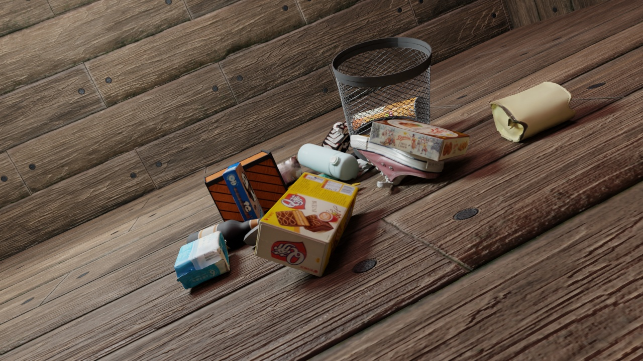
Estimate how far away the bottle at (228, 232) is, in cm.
98.6
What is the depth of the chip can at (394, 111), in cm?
128.0
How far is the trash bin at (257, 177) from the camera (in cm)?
117.2
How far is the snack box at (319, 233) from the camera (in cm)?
76.4
